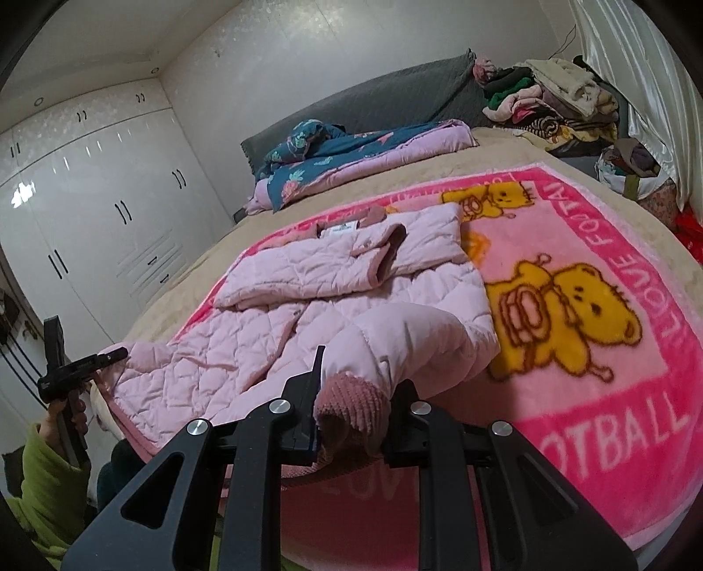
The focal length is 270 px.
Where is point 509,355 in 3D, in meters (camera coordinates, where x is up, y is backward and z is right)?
(-0.070, -0.238, 0.164)

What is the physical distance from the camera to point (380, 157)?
4.182ft

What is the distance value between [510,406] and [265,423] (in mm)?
225

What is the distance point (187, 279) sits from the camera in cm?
119.1

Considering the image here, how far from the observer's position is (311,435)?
2.67 inches

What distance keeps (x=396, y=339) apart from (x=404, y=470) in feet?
0.572

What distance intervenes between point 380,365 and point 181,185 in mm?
3073

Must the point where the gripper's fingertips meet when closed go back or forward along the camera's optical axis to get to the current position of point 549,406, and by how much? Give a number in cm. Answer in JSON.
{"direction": "forward", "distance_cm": 4.5}

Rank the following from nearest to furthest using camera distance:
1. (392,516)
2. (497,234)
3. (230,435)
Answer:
(230,435) < (392,516) < (497,234)

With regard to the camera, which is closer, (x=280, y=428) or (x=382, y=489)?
(x=280, y=428)

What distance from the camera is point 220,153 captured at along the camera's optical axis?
95.74 inches

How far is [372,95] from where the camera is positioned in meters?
1.710

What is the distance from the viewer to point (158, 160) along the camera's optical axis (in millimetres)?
2030

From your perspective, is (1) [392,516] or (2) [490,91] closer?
(1) [392,516]

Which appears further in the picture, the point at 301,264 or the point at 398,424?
the point at 301,264

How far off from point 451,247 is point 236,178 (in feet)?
9.358

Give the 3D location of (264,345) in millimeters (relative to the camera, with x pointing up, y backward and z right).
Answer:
(-85, -381, -127)

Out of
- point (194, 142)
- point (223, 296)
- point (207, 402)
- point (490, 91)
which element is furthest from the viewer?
point (194, 142)

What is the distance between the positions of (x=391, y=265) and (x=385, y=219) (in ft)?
0.782

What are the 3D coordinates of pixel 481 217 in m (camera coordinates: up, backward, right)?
(0.147, -0.500, 0.272)

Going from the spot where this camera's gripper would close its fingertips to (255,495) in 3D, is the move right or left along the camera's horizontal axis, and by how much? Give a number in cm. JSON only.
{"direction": "left", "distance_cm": 2.1}

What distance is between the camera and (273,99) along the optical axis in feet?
6.543

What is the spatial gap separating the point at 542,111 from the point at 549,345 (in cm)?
161.9

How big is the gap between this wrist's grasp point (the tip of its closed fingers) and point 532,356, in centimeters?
20.6

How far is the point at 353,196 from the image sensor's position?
43.27 inches

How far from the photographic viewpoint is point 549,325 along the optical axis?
0.230m

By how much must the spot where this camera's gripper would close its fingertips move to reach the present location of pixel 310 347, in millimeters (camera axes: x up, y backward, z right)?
(-39, -207, -52)
